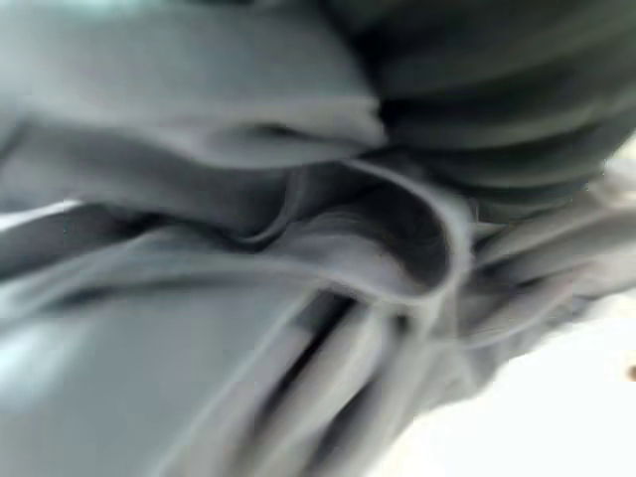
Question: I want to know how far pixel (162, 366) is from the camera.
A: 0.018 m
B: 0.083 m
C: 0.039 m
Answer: B

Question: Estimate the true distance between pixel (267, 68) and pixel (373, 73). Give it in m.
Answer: 0.023 m

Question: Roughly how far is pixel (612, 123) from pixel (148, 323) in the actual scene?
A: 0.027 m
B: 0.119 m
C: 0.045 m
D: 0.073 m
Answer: B

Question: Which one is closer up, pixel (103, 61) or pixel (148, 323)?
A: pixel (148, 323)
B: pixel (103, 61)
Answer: B

